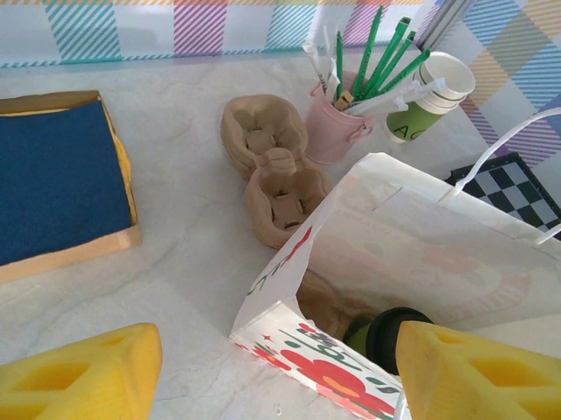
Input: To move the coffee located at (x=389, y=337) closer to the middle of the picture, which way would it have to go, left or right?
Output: left
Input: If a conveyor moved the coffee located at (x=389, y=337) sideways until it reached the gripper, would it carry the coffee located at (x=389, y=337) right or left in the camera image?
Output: left
